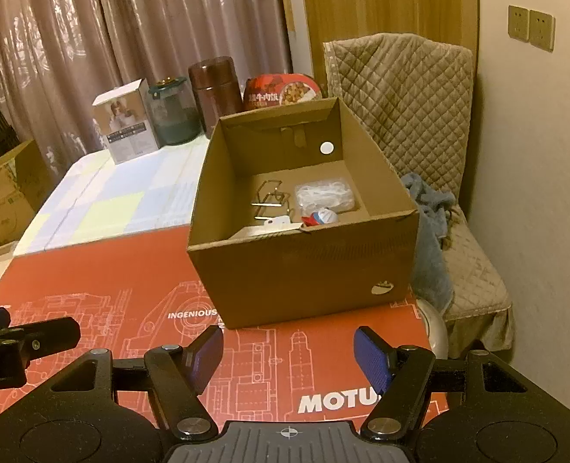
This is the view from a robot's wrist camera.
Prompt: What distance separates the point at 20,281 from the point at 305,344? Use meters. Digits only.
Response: 0.583

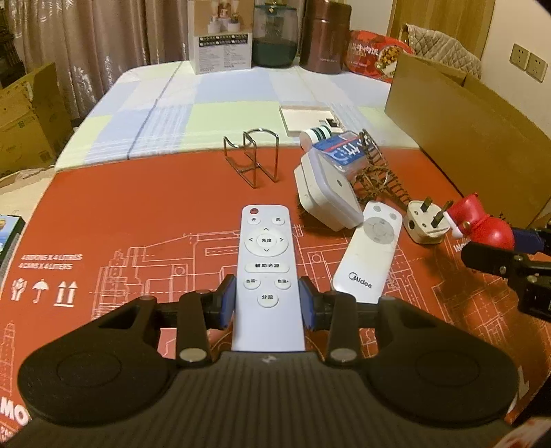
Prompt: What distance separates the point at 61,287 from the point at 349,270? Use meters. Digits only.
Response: 0.250

